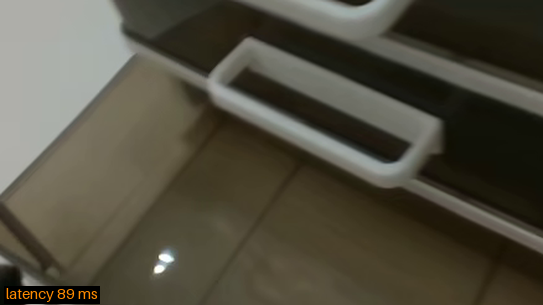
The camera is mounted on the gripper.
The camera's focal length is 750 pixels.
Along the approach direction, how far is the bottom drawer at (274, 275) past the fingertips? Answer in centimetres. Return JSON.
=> {"estimate_cm": 27.1}
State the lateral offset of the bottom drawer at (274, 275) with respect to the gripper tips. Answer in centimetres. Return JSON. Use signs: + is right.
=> {"right_cm": -0.9}
